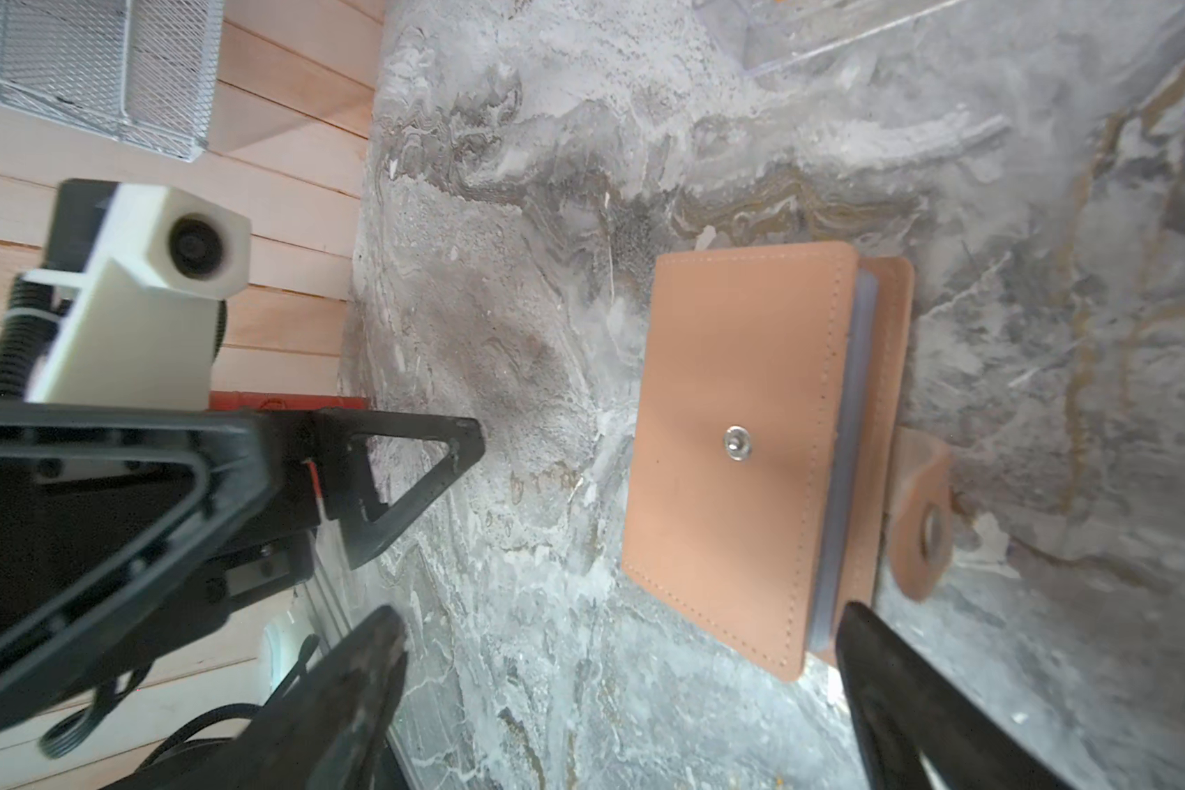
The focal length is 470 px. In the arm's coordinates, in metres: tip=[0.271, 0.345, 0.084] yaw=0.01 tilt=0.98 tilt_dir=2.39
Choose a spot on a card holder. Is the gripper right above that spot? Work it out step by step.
Card holder: pixel (741, 452)
Where the gripper would land: (748, 579)
Error right in the image ≈ 0.000 m
Error up in the image ≈ 0.032 m
Image right, in the arm's axes = (cos(yaw), sin(yaw)) = (cos(0.01), sin(0.01)) = (1.000, 0.010)
Image up, in the arm's axes = (-sin(yaw), cos(yaw)) = (-0.010, 1.000)
Move = error right × image right + error up × image up = 0.000 × (1.000, 0.010) + 0.032 × (-0.010, 1.000) = (0.000, 0.032) m
Goal = tip + move = (0.271, 0.345) + (0.000, 0.032) = (0.271, 0.377) m
Length of the move = √(0.000² + 0.032²) = 0.032 m
Lined up (within 0.02 m)? 0.032 ≥ 0.02, so no
